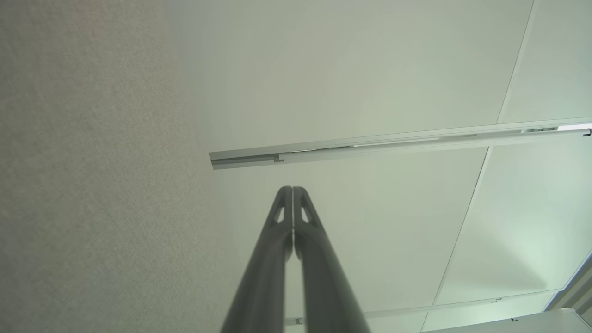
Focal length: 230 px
From where this photo was taken, how far away is the desk near x=92, y=184?
Its depth is about 16.6 cm.

From where this photo was taken, how far away is the spot at pixel x=273, y=81?
Its depth is about 66.4 cm.

From where this photo was taken, how far away is the spot at pixel x=137, y=129?
Its depth is about 22.1 cm.

From where this photo was taken, how far away is the spot at pixel x=468, y=65?
Its depth is about 65.9 cm.

From where this photo was taken, how far away is the spot at pixel x=498, y=105?
Its depth is about 72.0 cm.

From where this photo was taken, how far away is the spot at pixel x=440, y=40?
Its depth is about 62.7 cm.

